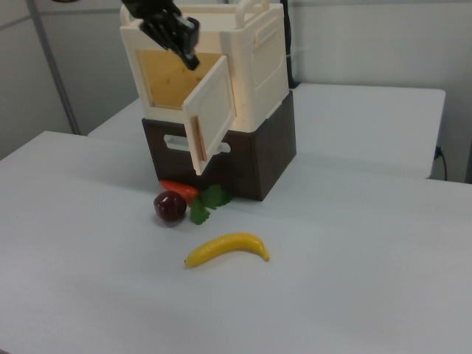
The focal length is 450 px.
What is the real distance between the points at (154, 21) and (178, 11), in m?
0.050
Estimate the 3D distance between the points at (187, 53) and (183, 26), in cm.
6.3
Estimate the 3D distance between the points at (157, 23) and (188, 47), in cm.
6.0
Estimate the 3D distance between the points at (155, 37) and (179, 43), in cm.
5.2
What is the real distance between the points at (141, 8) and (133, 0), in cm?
1.6
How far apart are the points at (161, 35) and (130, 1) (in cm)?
8.3
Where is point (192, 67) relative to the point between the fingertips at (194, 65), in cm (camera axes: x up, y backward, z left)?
-0.6, 1.1, 0.2
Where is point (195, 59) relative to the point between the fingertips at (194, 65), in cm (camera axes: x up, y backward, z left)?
0.5, 2.1, -0.3
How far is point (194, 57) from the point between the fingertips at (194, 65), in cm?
2.4
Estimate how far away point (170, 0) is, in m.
0.658
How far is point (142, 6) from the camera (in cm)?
64.4
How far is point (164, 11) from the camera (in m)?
0.663
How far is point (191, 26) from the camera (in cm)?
67.1
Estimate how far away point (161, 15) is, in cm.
67.6
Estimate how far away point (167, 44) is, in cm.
73.9
